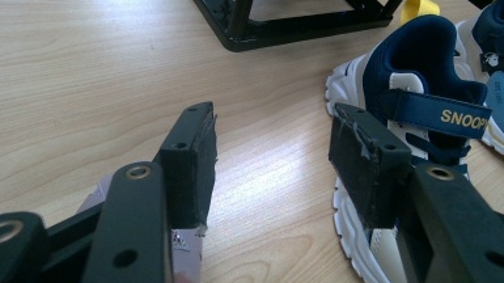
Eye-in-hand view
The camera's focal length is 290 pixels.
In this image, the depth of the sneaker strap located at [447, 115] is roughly 6.6 inches.
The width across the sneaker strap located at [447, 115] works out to 0.8 inches.
